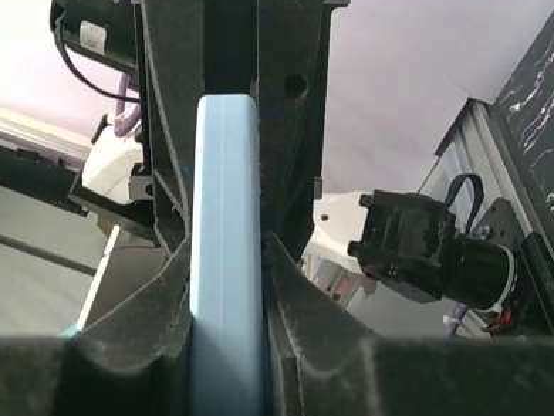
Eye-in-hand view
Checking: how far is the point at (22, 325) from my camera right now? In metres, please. Roughly 2.832 m from the viewpoint.
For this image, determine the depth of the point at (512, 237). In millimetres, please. Approximately 552 mm.
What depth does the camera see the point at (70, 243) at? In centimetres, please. The point at (70, 243) sits about 331.9 cm away.
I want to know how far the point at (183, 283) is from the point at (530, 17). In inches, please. My estimate is 26.9 in.
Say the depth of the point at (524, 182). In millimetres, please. The camera is 569 mm from the point at (524, 182).
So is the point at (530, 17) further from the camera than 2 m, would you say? no
